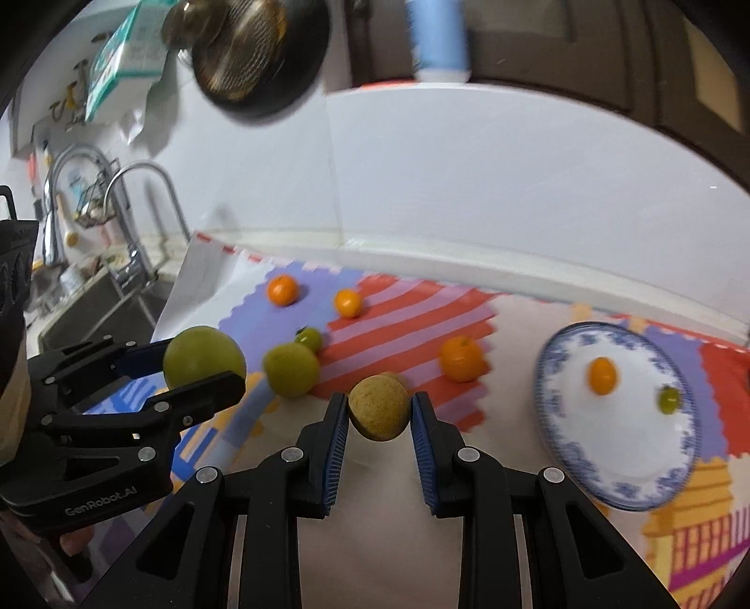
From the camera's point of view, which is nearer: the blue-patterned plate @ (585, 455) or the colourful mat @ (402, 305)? The blue-patterned plate, by the look of it.
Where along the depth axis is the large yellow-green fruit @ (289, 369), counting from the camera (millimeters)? 223 millimeters, roughly.
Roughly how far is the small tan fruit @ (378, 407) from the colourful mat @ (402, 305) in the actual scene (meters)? Around 0.243 meters, point to point.
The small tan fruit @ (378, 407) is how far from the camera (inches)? About 3.9 inches from the camera.
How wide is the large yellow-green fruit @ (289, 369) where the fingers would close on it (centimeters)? Around 4.6 centimeters across.
